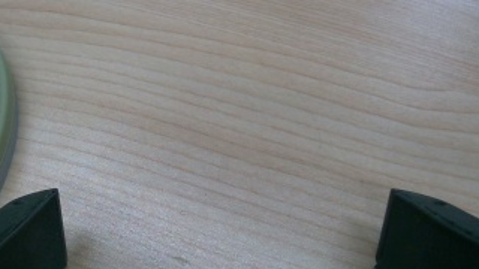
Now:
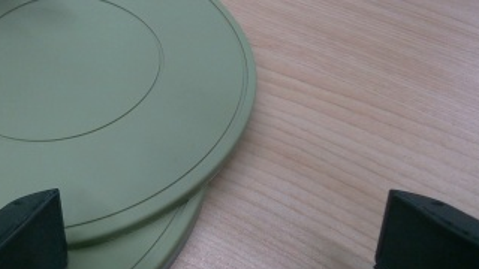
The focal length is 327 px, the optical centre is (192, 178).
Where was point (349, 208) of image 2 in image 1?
[163, 145]
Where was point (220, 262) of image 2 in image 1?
hidden
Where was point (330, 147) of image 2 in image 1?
[146, 86]
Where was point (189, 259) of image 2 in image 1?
out of view
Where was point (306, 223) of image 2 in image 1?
[118, 169]
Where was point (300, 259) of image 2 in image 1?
[110, 206]
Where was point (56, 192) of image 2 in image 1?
on the gripper
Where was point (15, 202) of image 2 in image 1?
on the gripper
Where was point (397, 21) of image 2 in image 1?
out of view
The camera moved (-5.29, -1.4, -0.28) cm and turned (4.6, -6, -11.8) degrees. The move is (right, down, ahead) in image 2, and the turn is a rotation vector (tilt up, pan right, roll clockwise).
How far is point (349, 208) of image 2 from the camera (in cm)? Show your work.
Same point in image 1: (163, 145)
Lens distortion: small
With the camera's turn undone = (163, 145) rotated by (-4.6, 6, 11.8) degrees = (202, 170)
Parallax in x = 202 − 349 = -147 px
Pixels from centre = 202 − 192 = 10 px
Depth = (focal length × move right − pixels from centre × move ahead) / parallax = (327 × (-5.29) − 10 × (-0.28)) / (-147) = (-1729.83 − (-2.8)) / (-147) = -1727.03 / (-147) = 11.7 cm
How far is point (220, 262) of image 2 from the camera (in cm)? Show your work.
Same point in image 1: hidden, so can't triangulate
Estimated depth ≈ 10.7 cm
